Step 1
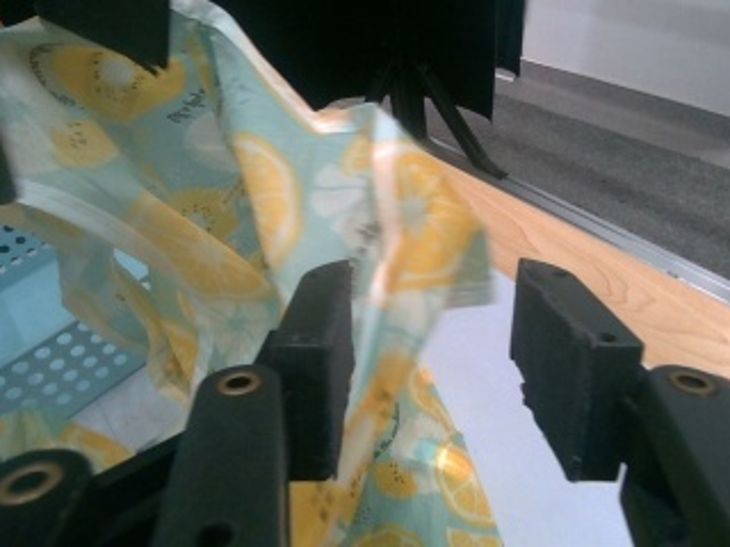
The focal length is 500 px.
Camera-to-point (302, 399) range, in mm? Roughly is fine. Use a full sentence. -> Looking through the camera, point (302, 399) is about 72 millimeters away.
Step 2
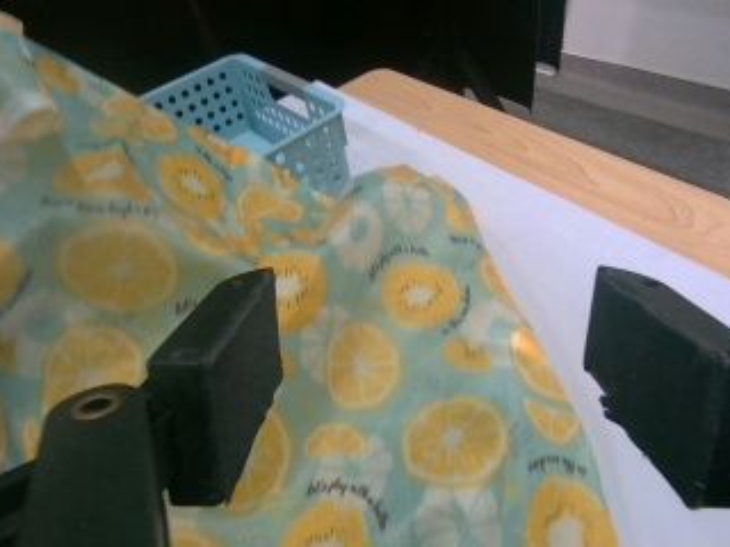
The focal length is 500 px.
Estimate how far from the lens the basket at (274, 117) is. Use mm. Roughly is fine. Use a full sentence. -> The basket at (274, 117) has a depth from the camera of 523 millimeters.
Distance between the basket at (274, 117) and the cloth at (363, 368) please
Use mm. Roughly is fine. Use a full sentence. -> The distance of the basket at (274, 117) from the cloth at (363, 368) is about 344 millimeters.
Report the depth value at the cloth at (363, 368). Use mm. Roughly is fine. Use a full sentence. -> The range from the camera to the cloth at (363, 368) is 272 millimeters.
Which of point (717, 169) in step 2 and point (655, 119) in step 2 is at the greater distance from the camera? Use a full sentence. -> Of the pair point (717, 169) in step 2 and point (655, 119) in step 2, the one farther out is point (655, 119) in step 2.
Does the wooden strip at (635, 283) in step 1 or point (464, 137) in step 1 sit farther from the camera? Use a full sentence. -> Of the wooden strip at (635, 283) in step 1 and point (464, 137) in step 1, the camera is farther from point (464, 137) in step 1.
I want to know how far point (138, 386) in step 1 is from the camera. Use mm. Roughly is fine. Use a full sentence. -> The camera depth at point (138, 386) in step 1 is 388 millimeters.
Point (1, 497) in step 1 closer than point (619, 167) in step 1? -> Yes.
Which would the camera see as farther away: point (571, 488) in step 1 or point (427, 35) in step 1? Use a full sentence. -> In terms of distance to the camera, between point (571, 488) in step 1 and point (427, 35) in step 1 the larger belongs to point (427, 35) in step 1.
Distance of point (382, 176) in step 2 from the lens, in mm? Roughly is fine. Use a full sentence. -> Along the camera's viewing axis, point (382, 176) in step 2 is 326 millimeters out.
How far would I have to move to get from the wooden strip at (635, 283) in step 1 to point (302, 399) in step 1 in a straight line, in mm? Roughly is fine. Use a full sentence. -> The actual distance between the wooden strip at (635, 283) in step 1 and point (302, 399) in step 1 is close to 396 millimeters.
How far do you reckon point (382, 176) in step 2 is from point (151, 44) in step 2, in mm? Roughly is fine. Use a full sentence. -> The estimated distance from point (151, 44) in step 2 to point (382, 176) in step 2 is 981 millimeters.
